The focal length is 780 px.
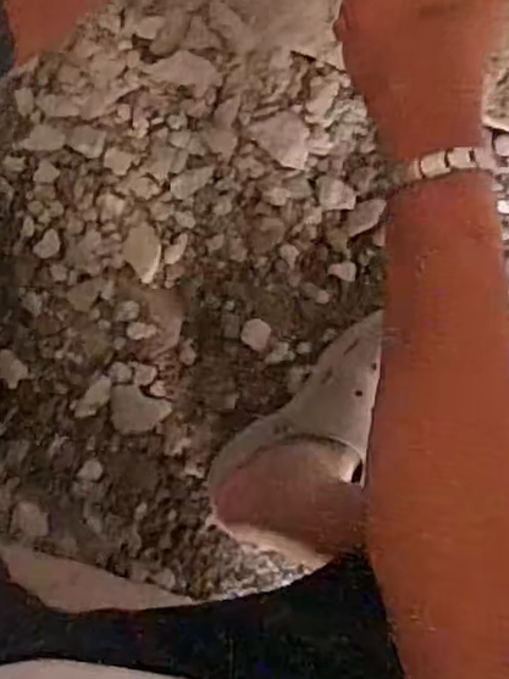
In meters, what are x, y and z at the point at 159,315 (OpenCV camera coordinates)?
(-0.082, -0.022, 0.663)

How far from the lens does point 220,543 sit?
74.2cm

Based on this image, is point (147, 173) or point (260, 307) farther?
point (260, 307)

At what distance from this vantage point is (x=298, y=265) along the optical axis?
0.69 metres

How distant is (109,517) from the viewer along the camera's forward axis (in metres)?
0.70

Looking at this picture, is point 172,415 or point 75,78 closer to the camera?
point 75,78

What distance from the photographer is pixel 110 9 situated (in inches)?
22.25

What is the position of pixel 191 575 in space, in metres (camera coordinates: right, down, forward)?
(-0.060, 0.209, 0.732)

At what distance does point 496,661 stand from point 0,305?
17.92 inches

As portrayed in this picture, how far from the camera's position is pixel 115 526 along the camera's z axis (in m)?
0.70

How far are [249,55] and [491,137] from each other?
22.7 cm

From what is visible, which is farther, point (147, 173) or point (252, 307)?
point (252, 307)

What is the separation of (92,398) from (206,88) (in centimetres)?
27.9

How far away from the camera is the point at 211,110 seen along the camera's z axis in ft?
2.01

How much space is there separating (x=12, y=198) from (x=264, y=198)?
8.33 inches

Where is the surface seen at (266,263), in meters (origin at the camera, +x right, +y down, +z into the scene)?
(0.009, -0.067, 0.682)

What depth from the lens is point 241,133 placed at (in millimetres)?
625

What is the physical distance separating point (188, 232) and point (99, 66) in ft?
0.51

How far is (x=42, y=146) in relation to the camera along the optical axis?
60.7 centimetres

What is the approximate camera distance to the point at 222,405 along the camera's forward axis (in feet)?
2.31

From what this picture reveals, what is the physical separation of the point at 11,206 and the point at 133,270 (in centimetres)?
11.5
